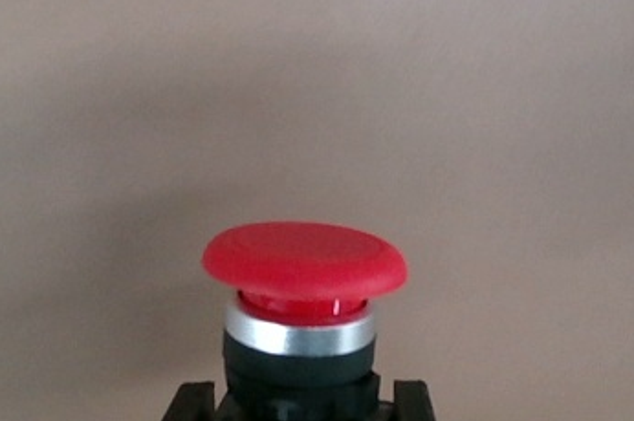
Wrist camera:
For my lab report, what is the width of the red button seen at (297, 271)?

roughly 36mm

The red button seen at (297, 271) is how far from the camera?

roughly 125mm

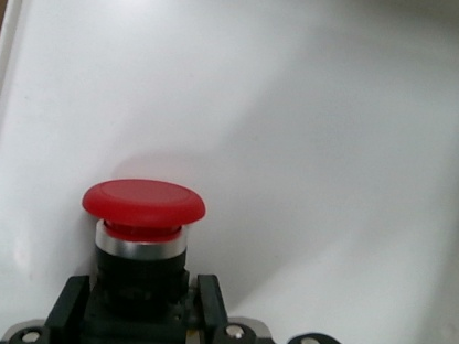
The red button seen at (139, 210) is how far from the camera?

roughly 123mm

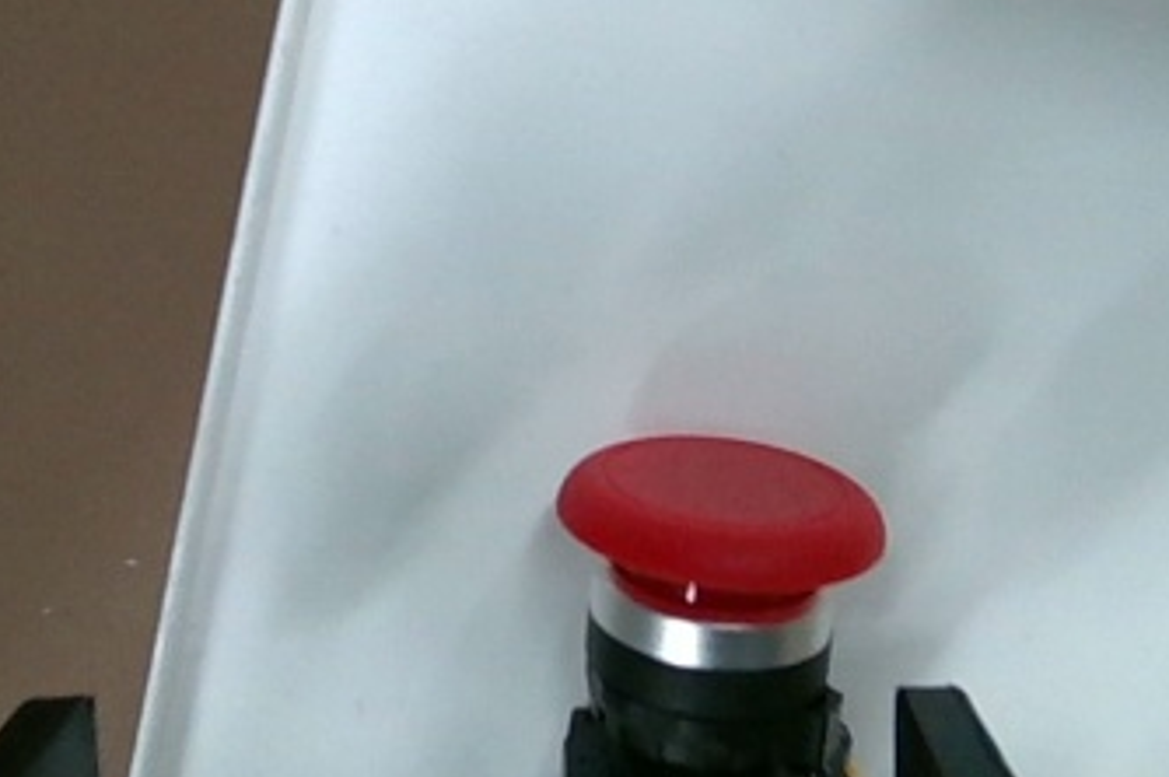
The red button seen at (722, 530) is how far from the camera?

roughly 151mm

